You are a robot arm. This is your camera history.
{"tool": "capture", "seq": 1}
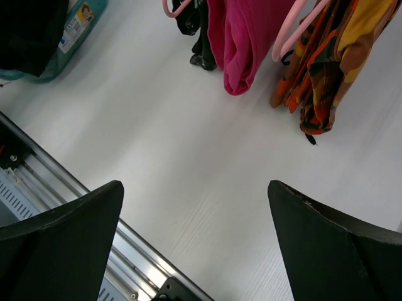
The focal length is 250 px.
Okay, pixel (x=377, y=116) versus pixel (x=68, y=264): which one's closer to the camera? The nearer one is pixel (x=68, y=264).
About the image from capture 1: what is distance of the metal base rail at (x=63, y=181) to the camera 506 millimeters or so.
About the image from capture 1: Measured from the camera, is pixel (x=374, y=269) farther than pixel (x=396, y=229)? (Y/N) N
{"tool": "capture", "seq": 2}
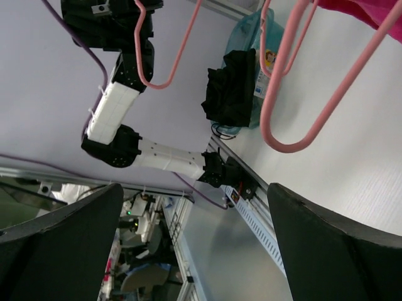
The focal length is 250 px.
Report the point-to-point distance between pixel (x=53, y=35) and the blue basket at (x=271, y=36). 653 millimeters or so.
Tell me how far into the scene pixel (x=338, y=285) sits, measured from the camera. I'd estimate 75 millimeters.
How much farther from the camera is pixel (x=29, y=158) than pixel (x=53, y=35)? Looks like 125 millimeters.
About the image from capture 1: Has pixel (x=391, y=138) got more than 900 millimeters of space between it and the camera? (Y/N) N
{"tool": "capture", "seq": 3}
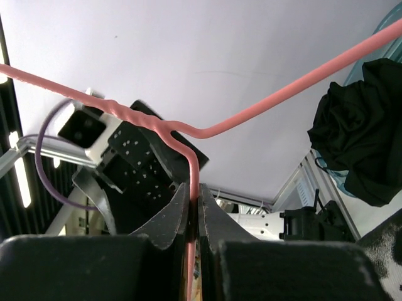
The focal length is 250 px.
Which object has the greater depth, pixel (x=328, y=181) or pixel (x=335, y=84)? Pixel (x=328, y=181) is further away.
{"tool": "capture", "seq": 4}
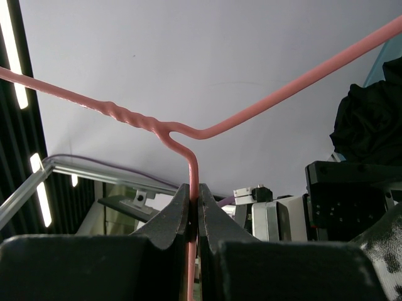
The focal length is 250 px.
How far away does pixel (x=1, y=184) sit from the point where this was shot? Its depth is about 2299 millimeters.
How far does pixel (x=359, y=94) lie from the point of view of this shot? That's 473 millimeters.
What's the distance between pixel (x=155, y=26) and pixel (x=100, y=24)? They're about 138 millimeters apart.
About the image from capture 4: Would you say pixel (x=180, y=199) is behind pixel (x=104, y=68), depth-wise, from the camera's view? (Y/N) N
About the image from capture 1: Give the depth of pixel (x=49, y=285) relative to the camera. 76 millimeters from the camera.
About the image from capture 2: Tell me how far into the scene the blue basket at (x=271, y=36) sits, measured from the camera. Somewhere near 650 millimeters.
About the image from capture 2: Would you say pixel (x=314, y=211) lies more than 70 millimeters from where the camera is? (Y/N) Y
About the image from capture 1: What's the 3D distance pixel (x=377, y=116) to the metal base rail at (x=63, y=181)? Approximately 620 millimeters.
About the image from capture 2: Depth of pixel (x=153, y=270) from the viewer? It's roughly 2252 millimeters from the lens.
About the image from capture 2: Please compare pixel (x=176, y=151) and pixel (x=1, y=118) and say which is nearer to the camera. The closer one is pixel (x=176, y=151).
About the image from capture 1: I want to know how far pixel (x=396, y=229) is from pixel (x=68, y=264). Straight line: 467 millimeters.
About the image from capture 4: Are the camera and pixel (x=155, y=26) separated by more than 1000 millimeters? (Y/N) N
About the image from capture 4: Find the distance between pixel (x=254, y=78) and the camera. Approximately 644 millimeters.
